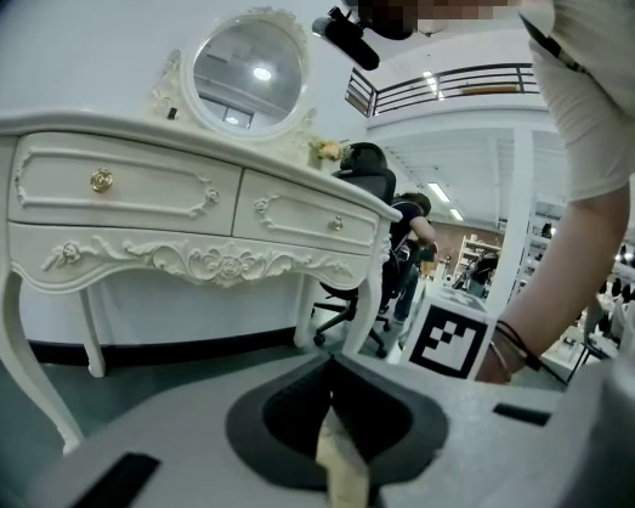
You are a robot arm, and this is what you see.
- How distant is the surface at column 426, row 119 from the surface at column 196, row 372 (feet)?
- About 11.7 ft.
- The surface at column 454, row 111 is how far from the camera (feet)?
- About 5.7 ft.
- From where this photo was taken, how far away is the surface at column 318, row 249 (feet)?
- About 1.3 ft.
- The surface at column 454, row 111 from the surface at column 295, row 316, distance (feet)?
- About 10.2 ft.
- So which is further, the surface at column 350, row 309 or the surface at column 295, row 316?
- The surface at column 350, row 309.
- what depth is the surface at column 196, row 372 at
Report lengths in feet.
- About 2.0 ft.
